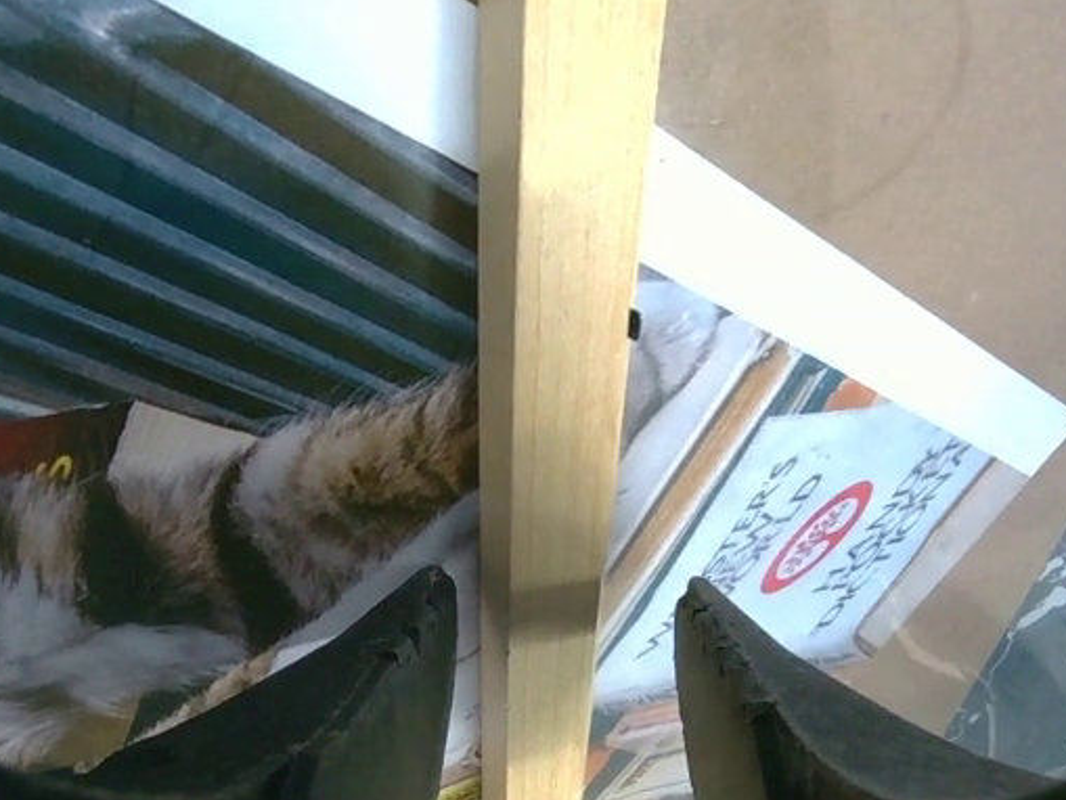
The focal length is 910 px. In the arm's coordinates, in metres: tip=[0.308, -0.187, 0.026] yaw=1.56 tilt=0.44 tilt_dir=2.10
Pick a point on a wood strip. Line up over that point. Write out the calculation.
Wood strip: pixel (570, 17)
Going straight down, the gripper lands at: (561, 585)
Error right in the image: about 0.001 m
Error up in the image: about 0.086 m
Image right, in the arm's axes = (cos(yaw), sin(yaw)) = (cos(1.56), sin(1.56)) = (0.011, 1.000)
Image up, in the arm's axes = (-sin(yaw), cos(yaw)) = (-1.000, 0.011)
Move = error right * image right + error up * image up = 0.001 * (0.011, 1.000) + 0.086 * (-1.000, 0.011) = (-0.086, 0.002) m
Goal = tip + move = (0.308, -0.187) + (-0.086, 0.002) = (0.222, -0.185) m
Distance to move = sqrt((-0.086)^2 + 0.002^2) = 0.086 m
Already lined up (within 0.02 m)? 0.086 >= 0.02, so no
